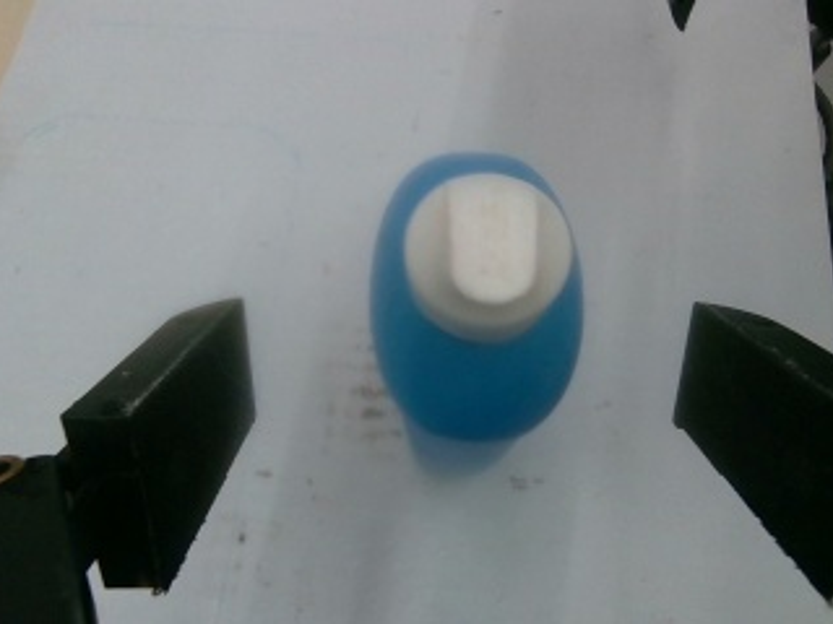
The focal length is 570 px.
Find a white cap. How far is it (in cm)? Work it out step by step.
Position in the image: (488, 237)
Edge pixels: (426, 313), (544, 196)
Span in the image = √((544 − 426)² + (313 − 196)²) = 166 px
Physical span ≈ 3.2 cm
Depth = focal length × physical span / span in the image = 570 × 3.2 / 166 = 11.0 cm
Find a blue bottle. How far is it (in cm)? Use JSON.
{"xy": [475, 279], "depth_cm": 9.9}
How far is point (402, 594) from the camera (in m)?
0.263
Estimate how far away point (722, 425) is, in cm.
9.0
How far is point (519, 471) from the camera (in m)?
0.278
